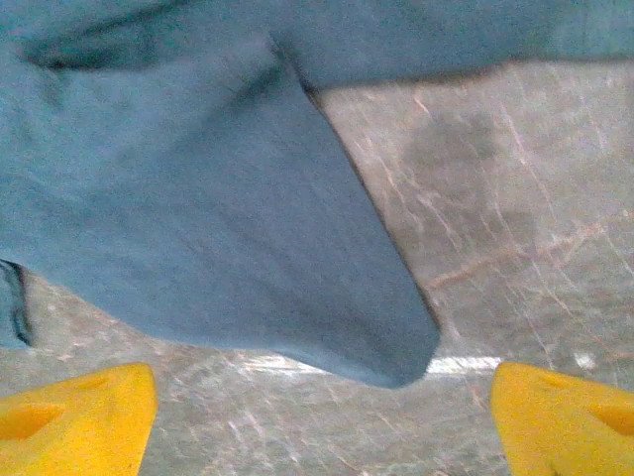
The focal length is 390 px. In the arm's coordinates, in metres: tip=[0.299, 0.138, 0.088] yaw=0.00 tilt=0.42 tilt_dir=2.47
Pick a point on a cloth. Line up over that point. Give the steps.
Cloth: pixel (179, 187)
Spot straight below the gripper: (379, 289)
Error right in the picture ≈ -0.091 m
Error up in the picture ≈ 0.040 m
Picture right, in the arm's axes = (cos(yaw), sin(yaw)) = (cos(0.00), sin(0.00)) = (1.000, 0.000)
Picture up, in the arm's axes = (-sin(yaw), cos(yaw)) = (0.000, 1.000)
Move = error right * picture right + error up * picture up = -0.091 * (1.000, 0.000) + 0.040 * (0.000, 1.000) = (-0.091, 0.040) m
Target = tip + move = (0.299, 0.138) + (-0.091, 0.040) = (0.208, 0.178) m
Distance to move = sqrt((-0.091)^2 + 0.040^2) = 0.099 m
Lined up before the move (within 0.02 m)? 0.099 >= 0.02, so no
